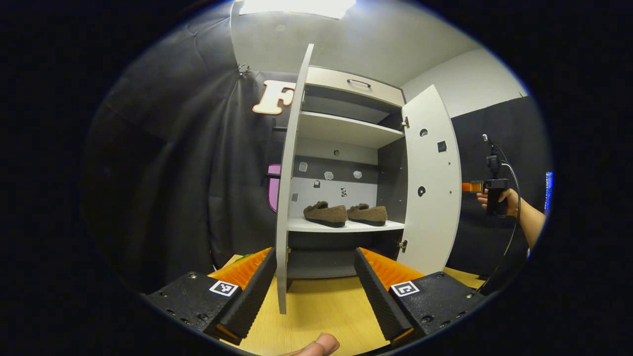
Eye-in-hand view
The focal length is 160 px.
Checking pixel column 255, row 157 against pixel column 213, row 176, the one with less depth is pixel column 213, row 176.
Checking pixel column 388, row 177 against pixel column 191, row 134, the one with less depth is pixel column 191, row 134.
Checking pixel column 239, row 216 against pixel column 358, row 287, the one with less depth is pixel column 358, row 287.
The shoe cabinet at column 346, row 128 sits 635 millimetres from the camera.
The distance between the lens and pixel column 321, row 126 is 631 millimetres.
